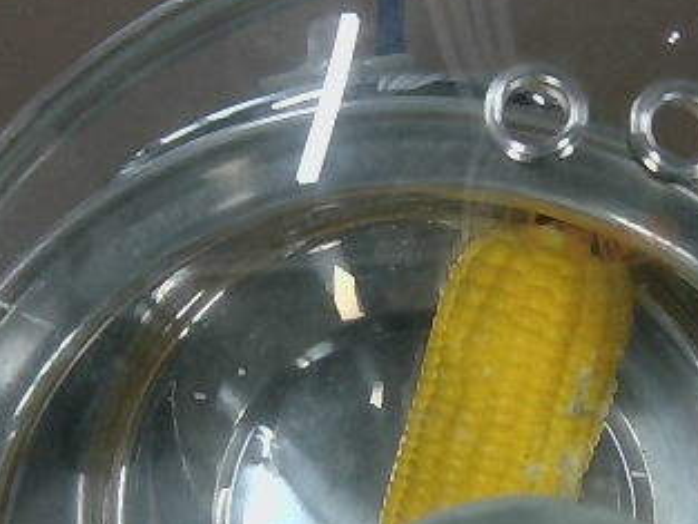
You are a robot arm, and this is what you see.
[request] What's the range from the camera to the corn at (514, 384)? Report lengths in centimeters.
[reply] 25.5 centimeters
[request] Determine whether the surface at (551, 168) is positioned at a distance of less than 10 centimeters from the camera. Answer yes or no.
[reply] No
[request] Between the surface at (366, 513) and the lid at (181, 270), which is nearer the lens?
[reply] The lid at (181, 270)
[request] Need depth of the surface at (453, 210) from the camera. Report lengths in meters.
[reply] 0.240 meters
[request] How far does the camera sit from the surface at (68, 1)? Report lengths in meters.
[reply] 0.356 meters
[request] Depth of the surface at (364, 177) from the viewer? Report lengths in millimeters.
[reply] 217 millimeters
